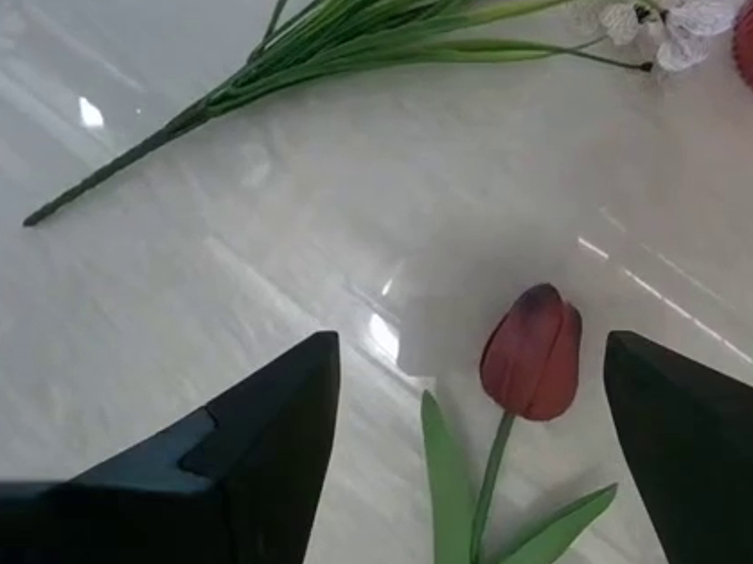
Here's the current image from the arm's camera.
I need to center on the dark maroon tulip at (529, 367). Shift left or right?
right
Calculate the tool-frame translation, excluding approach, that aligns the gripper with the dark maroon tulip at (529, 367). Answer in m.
right by 0.022, down by 0.048
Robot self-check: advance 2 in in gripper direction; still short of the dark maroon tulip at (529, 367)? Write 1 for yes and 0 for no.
1
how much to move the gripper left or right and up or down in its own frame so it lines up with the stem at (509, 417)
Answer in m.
right by 0.018, down by 0.076
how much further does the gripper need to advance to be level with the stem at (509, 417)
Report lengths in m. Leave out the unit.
0.090
